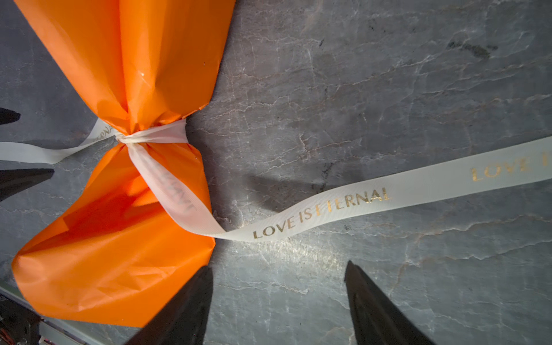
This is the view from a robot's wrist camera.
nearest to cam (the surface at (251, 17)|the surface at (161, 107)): the surface at (161, 107)
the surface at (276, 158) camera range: 17.5cm
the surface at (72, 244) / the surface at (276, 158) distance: 16.3cm
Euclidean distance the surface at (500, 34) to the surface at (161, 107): 23.7cm
